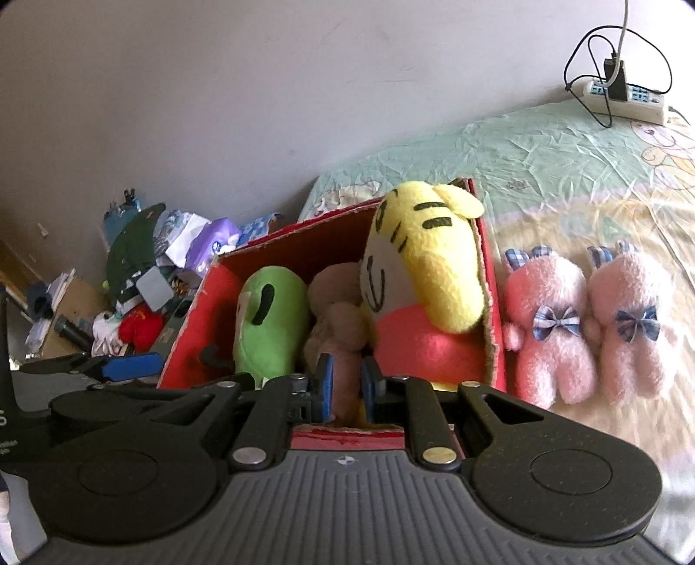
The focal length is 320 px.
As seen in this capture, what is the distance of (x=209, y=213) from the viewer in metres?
0.860

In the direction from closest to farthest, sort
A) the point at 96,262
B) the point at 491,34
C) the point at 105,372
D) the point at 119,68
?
the point at 105,372 → the point at 491,34 → the point at 119,68 → the point at 96,262

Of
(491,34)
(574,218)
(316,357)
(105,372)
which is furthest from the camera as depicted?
(491,34)

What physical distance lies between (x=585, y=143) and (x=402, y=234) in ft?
1.363

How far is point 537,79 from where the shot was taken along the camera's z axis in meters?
0.441

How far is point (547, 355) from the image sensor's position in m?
0.204

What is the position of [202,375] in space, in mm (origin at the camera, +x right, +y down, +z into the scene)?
(-155, 100, 310)

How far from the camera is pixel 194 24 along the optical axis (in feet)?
1.459

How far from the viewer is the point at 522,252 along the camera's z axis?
298 mm

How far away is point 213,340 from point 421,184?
272 mm

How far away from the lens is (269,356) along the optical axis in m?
0.259

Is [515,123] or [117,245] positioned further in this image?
[117,245]

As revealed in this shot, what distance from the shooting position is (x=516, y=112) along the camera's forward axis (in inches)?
19.38

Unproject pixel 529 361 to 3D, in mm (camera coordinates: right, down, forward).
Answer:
(138, 60, 212)

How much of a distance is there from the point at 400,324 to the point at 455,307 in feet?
0.137

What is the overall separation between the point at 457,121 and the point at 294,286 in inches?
19.21

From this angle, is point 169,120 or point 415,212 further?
point 169,120

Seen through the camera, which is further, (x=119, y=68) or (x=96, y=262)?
(x=96, y=262)

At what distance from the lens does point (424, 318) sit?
177 mm

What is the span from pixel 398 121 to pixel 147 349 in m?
0.708

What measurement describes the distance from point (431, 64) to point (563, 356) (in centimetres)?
52.9

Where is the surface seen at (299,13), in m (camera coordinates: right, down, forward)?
(-0.087, -0.484, 0.431)

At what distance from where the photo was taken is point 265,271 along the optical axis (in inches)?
11.54
